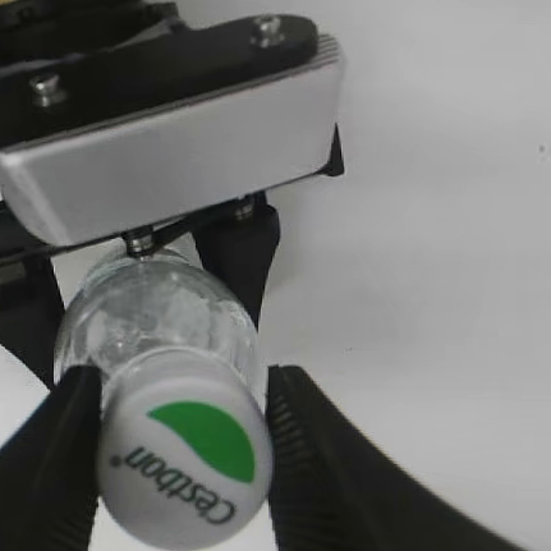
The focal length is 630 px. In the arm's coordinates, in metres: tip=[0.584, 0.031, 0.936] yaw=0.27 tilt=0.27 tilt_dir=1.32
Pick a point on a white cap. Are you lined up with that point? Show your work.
White cap: pixel (186, 467)
Where the gripper would land: (186, 415)
Gap right in the image ≈ -0.002 m
Gap up in the image ≈ -0.004 m
Image right, in the arm's axes = (cos(yaw), sin(yaw)) = (cos(0.27), sin(0.27)) = (0.964, 0.267)
Image up, in the arm's axes = (-sin(yaw), cos(yaw)) = (-0.267, 0.964)
Move = gap right × image right + gap up × image up = -0.002 × (0.964, 0.267) + (-0.004) × (-0.267, 0.964) = (-0.001, -0.004) m
Target = tip + move = (0.584, 0.031) + (-0.001, -0.004) = (0.583, 0.027) m
Length of the move = √((-0.001)² + (-0.004)²) = 0.004 m
Lined up (within 0.02 m)? 0.004 < 0.02, so yes
